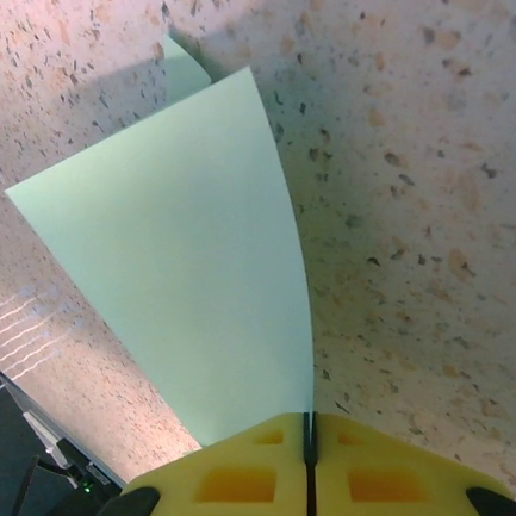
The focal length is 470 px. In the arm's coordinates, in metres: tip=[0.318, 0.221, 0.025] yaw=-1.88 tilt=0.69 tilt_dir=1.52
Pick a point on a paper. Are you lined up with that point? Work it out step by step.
Paper: at (168, 218)
Where the gripper would land, going straight down: (362, 379)
Gap right in the image ≈ -0.046 m
Gap up in the image ≈ 0.032 m
Image right, in the arm's axes = (cos(yaw), sin(yaw)) = (cos(-1.88), sin(-1.88)) = (-0.304, -0.953)
Image up, in the arm's axes = (-sin(yaw), cos(yaw)) = (0.953, -0.304)
Move = gap right × image right + gap up × image up = -0.046 × (-0.304, -0.953) + 0.032 × (0.953, -0.304) = (0.044, 0.034) m
New position = tip + move = (0.318, 0.221) + (0.044, 0.034) = (0.362, 0.255) m
Distance to move = √(0.044² + 0.034²) = 0.056 m
Lined up (within 0.02 m)? 0.056 ≥ 0.02, so no
